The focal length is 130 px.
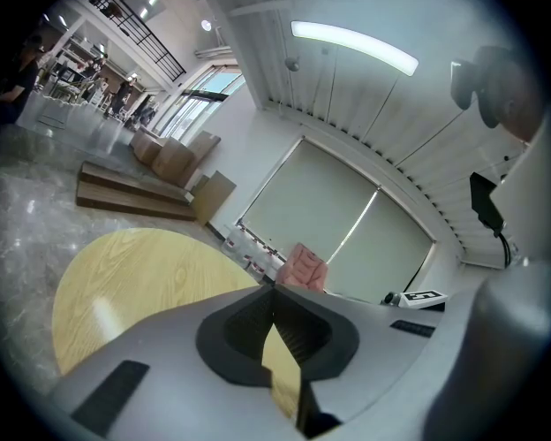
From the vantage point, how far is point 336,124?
6.096 feet

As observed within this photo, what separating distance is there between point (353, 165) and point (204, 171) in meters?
2.819

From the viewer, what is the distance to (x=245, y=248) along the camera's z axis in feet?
6.414

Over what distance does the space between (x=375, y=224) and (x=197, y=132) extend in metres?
4.228

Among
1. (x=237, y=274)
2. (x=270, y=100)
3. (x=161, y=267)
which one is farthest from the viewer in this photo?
(x=270, y=100)

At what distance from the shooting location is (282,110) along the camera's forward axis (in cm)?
217.2

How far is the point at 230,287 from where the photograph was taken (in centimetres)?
39.7

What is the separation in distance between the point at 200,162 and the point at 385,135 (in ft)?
10.112

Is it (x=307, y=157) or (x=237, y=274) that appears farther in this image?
(x=307, y=157)

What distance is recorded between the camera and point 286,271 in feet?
5.290

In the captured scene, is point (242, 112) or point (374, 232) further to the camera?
point (242, 112)

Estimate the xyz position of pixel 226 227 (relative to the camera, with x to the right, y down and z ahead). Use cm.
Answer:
(-85.1, 12.3, 223.8)

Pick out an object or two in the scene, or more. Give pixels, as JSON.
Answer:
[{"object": "tabletop", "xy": [142, 277]}]

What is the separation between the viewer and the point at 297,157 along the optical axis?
7.552 feet

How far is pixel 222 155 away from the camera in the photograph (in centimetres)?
237.6

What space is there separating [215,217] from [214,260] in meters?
2.022

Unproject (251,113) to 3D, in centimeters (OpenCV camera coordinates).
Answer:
(-50.7, -227.9, 237.2)

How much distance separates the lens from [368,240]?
6.535ft
